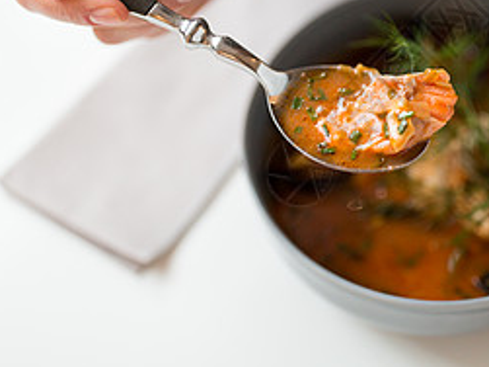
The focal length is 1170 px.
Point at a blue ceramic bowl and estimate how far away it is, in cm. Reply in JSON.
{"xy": [472, 16], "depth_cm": 52.7}
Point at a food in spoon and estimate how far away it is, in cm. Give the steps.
Pixel: (365, 112)
Opposite edges: (279, 120), (454, 104)
Size in pixels = sqrt((454 - 279)**2 + (120 - 104)**2) = 176 px
Actual size ~ 6.6 cm
Depth = focal length * actual size / size in pixels = 1170 * 6.6 / 176 = 43.9 cm
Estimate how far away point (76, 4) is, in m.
0.450
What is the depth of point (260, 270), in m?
0.529
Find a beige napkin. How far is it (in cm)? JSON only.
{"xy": [162, 125], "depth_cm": 56.0}
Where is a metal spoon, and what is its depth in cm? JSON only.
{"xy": [172, 22], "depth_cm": 43.4}
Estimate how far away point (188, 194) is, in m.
0.542
